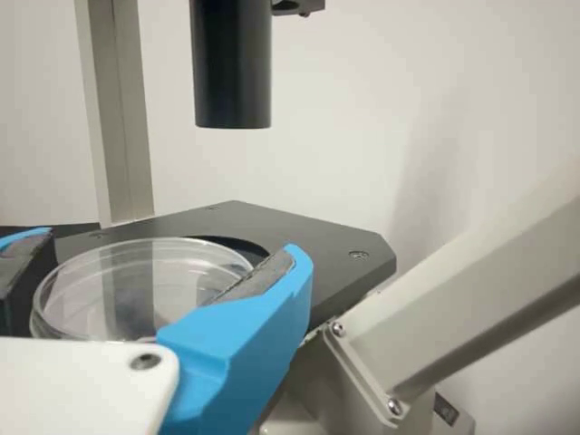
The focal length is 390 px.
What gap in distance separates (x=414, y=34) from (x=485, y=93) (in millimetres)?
85

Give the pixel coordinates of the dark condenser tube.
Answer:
(231, 62)

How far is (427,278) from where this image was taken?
0.16 m

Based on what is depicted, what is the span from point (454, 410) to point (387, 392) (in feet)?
0.27

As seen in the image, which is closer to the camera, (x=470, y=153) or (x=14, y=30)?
(x=470, y=153)

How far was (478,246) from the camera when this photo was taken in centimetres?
14.9

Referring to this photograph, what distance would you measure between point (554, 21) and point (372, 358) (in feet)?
0.99

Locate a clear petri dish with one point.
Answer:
(137, 280)

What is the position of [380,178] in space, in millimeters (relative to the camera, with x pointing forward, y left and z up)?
(411, -93, 40)

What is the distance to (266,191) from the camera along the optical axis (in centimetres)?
50.4

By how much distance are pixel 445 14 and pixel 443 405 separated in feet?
1.03

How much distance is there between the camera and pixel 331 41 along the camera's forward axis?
1.353 feet

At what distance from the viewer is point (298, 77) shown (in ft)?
1.45

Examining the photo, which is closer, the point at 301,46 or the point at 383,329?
the point at 383,329

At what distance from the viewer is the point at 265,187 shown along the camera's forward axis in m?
0.51

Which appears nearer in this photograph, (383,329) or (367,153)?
(383,329)

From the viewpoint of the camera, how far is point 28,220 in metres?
0.95

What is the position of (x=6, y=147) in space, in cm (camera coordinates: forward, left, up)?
(89.7, 63.8, 15.6)

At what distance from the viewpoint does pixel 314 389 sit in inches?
7.67
